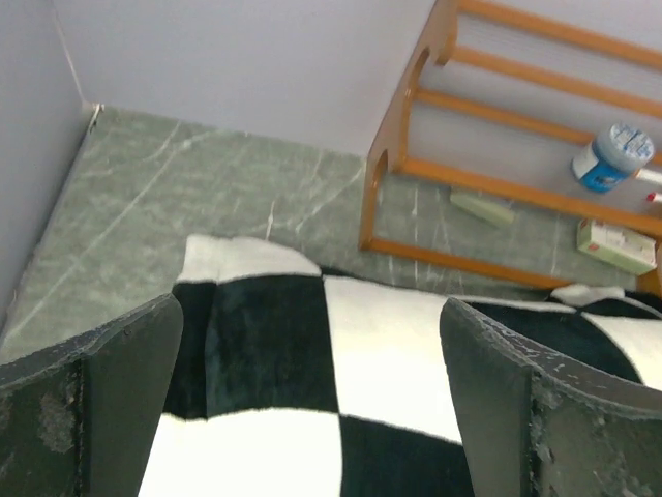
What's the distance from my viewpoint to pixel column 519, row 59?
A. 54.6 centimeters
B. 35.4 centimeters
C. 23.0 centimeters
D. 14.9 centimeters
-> A. 54.6 centimeters
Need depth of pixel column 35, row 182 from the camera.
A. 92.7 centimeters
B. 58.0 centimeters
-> B. 58.0 centimeters
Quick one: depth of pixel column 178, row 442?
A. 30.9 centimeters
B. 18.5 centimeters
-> A. 30.9 centimeters
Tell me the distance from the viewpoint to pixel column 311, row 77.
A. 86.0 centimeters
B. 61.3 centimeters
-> B. 61.3 centimeters
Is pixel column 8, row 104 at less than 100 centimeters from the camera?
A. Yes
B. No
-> A. Yes
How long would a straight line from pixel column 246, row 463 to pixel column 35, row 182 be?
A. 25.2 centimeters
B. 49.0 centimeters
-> B. 49.0 centimeters
